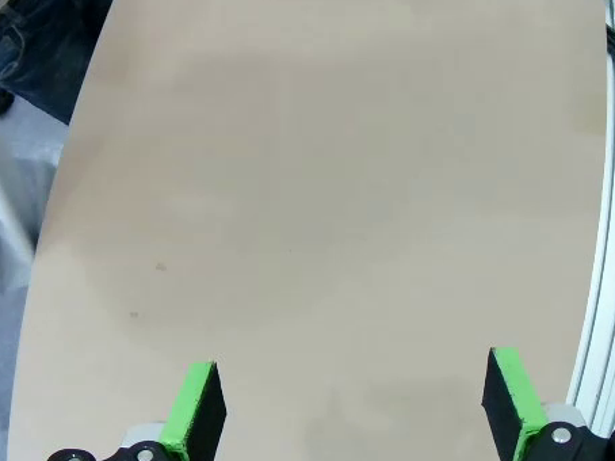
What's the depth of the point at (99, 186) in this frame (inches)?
20.5 inches
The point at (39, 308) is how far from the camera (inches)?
20.5 inches
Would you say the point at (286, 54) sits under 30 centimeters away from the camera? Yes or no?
no
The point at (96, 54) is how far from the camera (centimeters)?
55.5 centimeters
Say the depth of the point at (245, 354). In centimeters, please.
44.8 centimeters
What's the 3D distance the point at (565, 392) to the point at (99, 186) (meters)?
0.519 meters
